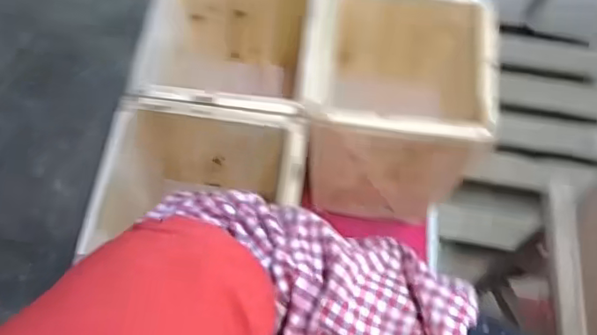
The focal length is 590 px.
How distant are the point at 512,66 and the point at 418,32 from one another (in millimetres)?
993

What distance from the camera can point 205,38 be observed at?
3.118 feet

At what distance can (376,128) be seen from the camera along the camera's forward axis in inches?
31.51

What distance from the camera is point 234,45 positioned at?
3.212 feet

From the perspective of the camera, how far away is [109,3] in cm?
181.7

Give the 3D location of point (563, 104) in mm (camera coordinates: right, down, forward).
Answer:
(752, -179, 1682)

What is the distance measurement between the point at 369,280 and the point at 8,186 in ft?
5.093

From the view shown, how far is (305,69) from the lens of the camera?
813mm

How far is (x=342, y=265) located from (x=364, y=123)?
47.4cm

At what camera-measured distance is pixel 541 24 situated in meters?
1.727

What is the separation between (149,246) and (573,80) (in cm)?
174.3

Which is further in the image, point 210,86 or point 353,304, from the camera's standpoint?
point 210,86

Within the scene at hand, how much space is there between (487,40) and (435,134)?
0.533 feet

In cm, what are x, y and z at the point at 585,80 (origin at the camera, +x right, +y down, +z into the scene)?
(85.1, -25.8, 176.5)

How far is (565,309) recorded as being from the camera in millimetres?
795

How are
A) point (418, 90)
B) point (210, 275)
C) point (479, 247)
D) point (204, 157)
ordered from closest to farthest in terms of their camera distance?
point (210, 275), point (204, 157), point (418, 90), point (479, 247)

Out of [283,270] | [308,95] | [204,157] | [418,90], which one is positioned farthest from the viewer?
[418,90]

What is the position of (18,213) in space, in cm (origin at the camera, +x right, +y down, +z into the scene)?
(-79.0, 13.0, 165.6)

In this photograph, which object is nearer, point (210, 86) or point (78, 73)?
point (210, 86)

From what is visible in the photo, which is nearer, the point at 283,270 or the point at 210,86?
the point at 283,270

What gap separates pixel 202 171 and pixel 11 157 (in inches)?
40.19

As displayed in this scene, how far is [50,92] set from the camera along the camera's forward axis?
175.1 centimetres

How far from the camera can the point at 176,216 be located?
338mm
